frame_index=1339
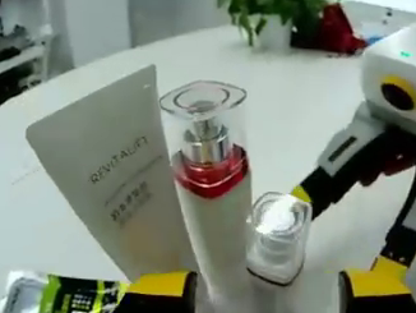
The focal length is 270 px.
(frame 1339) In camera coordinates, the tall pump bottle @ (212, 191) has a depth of 14.1 centimetres.
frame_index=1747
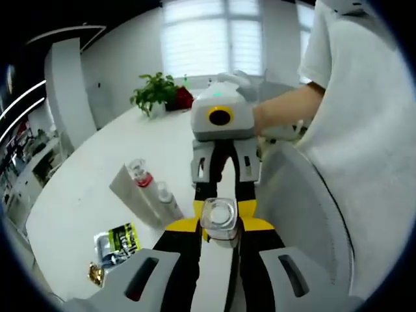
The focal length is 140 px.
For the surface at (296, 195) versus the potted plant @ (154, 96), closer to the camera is the surface at (296, 195).
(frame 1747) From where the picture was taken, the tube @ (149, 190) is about 27.8 centimetres away.
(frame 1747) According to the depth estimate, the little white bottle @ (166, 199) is 27.5 centimetres from the camera.
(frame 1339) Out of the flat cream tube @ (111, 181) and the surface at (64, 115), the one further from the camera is the flat cream tube @ (111, 181).
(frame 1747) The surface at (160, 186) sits 27.1 centimetres from the camera.
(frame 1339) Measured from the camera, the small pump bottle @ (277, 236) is 11.7 centimetres away.
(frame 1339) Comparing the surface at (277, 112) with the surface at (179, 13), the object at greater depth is the surface at (179, 13).
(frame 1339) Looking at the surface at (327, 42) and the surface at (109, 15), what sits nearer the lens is the surface at (327, 42).
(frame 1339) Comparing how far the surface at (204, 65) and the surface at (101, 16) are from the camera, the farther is the surface at (101, 16).
